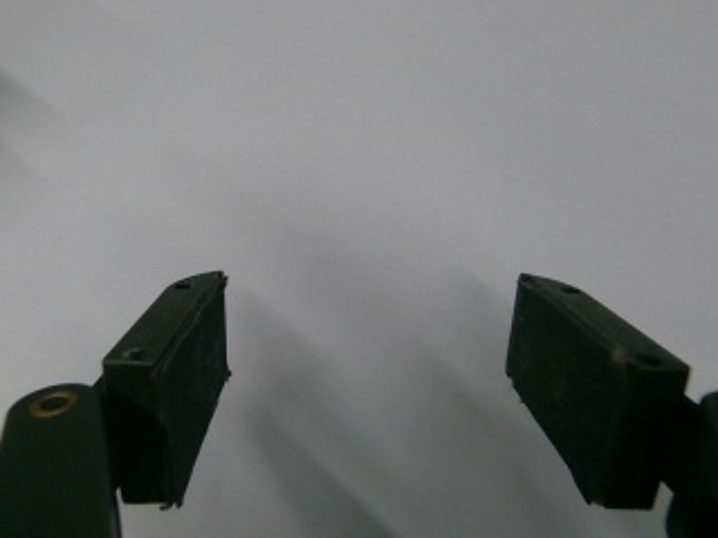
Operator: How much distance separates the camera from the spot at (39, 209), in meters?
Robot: The depth is 0.137m.
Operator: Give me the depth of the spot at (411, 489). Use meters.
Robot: It's about 0.109m away.
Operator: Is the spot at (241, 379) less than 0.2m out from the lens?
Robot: yep
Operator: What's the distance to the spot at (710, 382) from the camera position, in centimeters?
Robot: The spot at (710, 382) sits about 12.5cm away.
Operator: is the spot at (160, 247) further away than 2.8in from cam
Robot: yep
